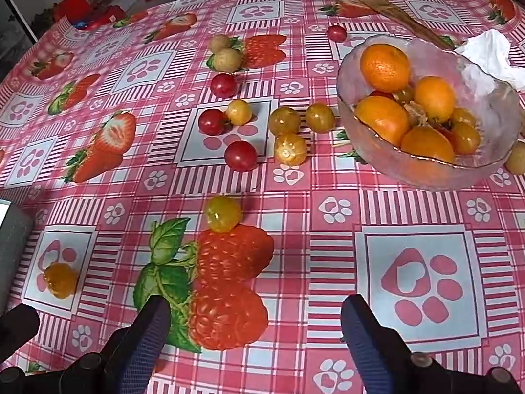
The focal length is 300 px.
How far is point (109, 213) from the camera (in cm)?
21.0
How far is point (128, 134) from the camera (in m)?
0.250
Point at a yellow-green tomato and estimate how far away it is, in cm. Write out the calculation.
Pixel: (222, 210)
Edges: (219, 195), (226, 231)
Size in the image = √((226 - 219)² + (231 - 195)²) = 37 px
True size ≈ 2.1 cm
Depth = focal length · true size / size in the image = 300 · 2.1 / 37 = 17.0 cm
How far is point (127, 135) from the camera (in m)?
0.251
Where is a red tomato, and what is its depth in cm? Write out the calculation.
Pixel: (238, 154)
Edges: (224, 159), (256, 153)
Size in the image = √((256 - 224)² + (159 - 153)²) = 33 px
True size ≈ 2.1 cm
Depth = focal length · true size / size in the image = 300 · 2.1 / 33 = 19.1 cm
